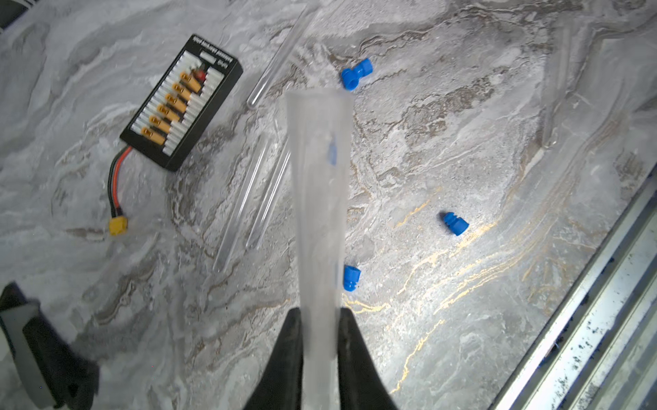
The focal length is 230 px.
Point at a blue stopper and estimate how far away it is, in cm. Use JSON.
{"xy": [350, 74], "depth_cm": 26.0}
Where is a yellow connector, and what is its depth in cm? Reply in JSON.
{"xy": [119, 221], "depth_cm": 24.6}
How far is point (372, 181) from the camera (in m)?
0.252
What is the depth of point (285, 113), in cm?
26.8
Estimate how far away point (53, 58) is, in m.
0.295
